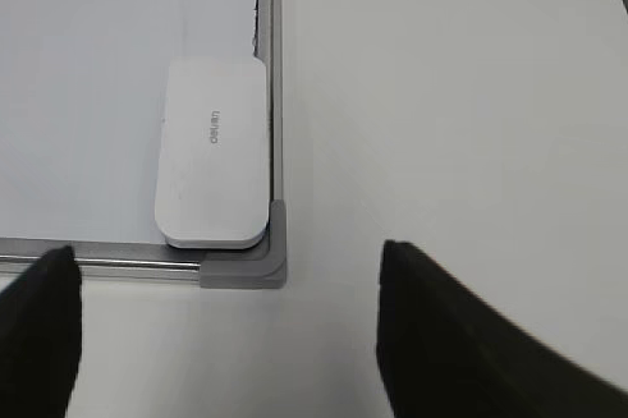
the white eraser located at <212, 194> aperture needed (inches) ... 2.4
